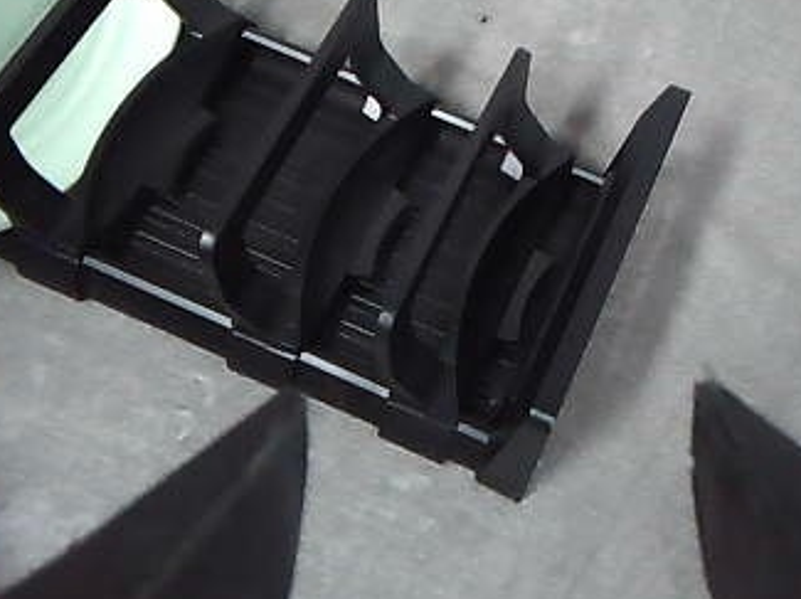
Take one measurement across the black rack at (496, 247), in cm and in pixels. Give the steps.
Actual size ≈ 18.5 cm
Edges: (17, 52), (605, 296)
Size in the image = √((605 - 17)² + (296 - 52)²) = 637 px
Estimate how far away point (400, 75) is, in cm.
39.1
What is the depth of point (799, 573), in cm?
8.7
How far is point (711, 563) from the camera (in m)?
0.112
